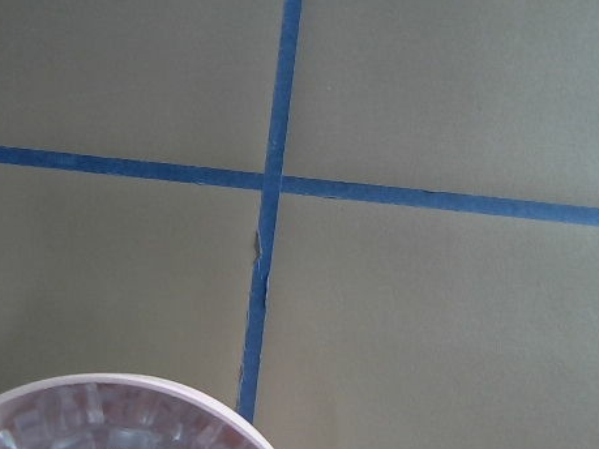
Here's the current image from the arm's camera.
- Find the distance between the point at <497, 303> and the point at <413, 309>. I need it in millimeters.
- 48 millimeters
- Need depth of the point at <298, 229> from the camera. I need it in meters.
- Somewhere near 0.349 meters.
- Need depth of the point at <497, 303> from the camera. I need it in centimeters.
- 35.2 centimeters, roughly.
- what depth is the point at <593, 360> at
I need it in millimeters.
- The camera is 352 millimeters from the point at <593, 360>.
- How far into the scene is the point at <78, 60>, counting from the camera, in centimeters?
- The depth is 34.9 centimeters.
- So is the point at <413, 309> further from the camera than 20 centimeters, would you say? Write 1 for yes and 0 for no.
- 1
